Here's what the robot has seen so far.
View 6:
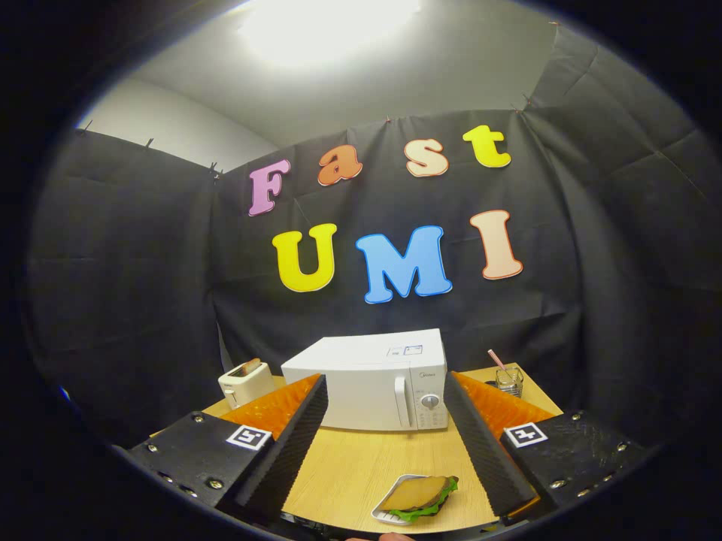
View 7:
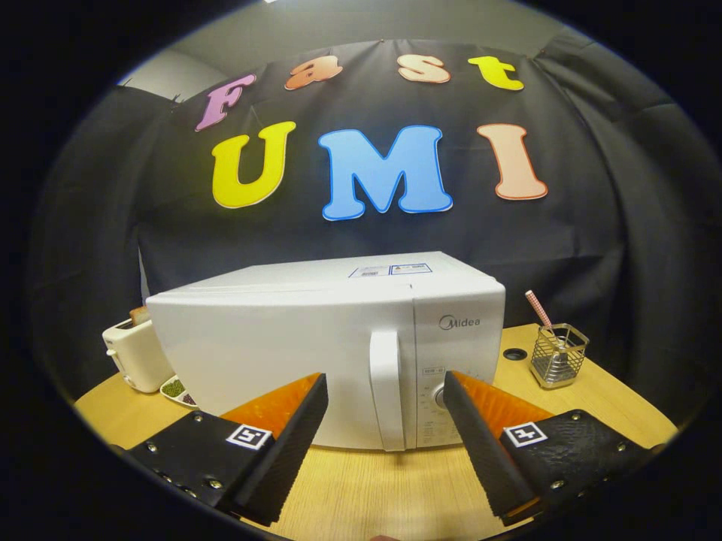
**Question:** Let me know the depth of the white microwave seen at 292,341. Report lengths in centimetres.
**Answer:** 18.5 cm

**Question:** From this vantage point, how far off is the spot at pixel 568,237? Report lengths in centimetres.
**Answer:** 47.3 cm

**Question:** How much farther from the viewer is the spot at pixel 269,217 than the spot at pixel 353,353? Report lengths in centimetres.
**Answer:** 46.9 cm

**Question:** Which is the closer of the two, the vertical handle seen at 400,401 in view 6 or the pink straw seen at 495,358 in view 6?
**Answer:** the vertical handle

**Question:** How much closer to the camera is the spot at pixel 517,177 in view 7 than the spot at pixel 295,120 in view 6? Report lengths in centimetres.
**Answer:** 149.4 cm

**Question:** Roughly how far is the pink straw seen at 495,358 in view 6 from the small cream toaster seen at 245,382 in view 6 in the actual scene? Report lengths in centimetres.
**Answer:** 77.4 cm

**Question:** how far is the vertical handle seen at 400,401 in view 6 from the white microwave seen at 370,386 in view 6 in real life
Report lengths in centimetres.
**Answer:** 7.8 cm

